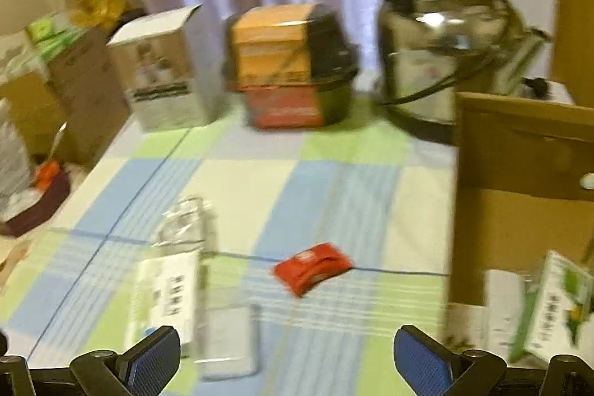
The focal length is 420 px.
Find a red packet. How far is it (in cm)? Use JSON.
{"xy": [312, 275], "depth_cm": 42.4}
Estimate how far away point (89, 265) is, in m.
0.512
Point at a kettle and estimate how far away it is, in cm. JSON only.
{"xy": [447, 51], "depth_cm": 46.9}
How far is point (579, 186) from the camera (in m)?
0.414
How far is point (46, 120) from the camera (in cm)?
117.1
